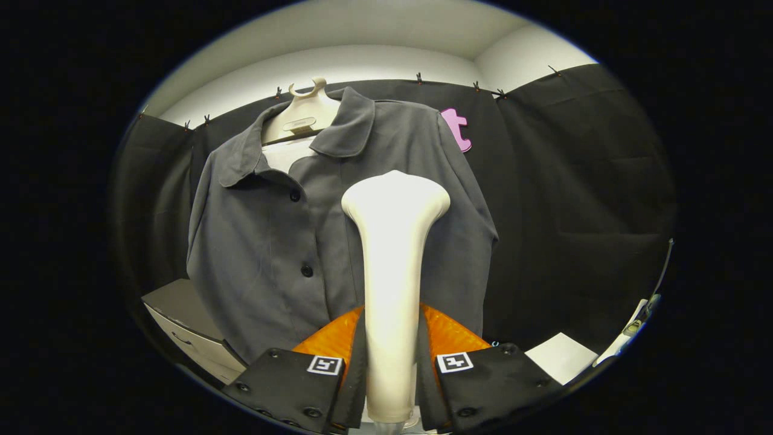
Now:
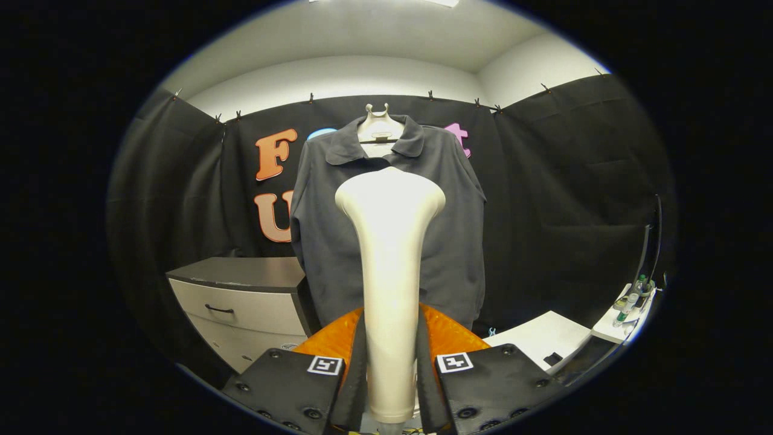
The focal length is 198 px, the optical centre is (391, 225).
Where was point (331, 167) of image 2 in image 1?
[224, 190]
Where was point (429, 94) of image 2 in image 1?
[417, 77]
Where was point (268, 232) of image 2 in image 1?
hidden
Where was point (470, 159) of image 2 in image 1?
[467, 153]
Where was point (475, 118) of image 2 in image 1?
[475, 104]
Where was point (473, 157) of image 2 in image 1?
[471, 151]
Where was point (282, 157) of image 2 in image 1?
hidden
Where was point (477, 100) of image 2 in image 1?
[476, 83]
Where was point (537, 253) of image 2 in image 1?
[551, 267]
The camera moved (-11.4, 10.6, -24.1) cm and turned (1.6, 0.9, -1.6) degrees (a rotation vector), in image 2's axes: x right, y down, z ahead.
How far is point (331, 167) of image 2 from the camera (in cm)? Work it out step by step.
Same point in image 1: (224, 190)
Lens distortion: too large to triangulate
Depth by eye ≈ 46.6 cm
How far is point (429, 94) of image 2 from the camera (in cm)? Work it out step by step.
Same point in image 1: (417, 77)
Lens distortion: too large to triangulate
Depth by eye ≈ 125.6 cm
